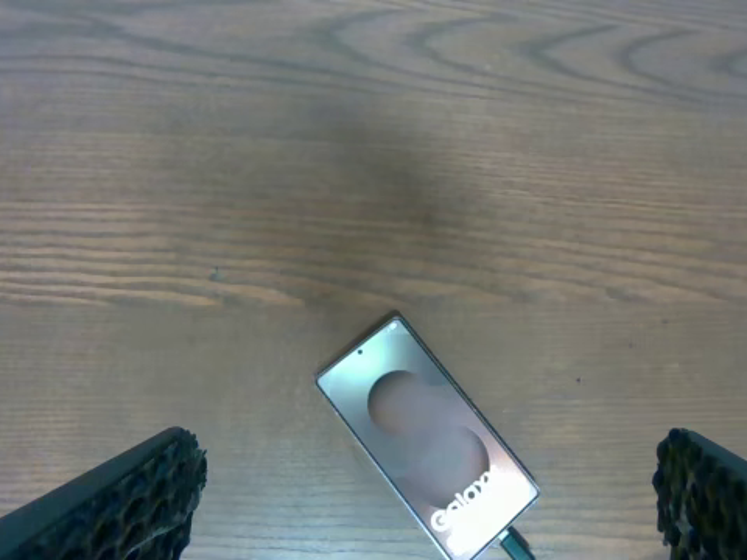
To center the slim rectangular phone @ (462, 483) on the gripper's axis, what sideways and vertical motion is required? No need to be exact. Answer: 20 mm to the right, 206 mm down.
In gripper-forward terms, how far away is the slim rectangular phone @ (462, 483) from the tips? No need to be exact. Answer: 180 mm.
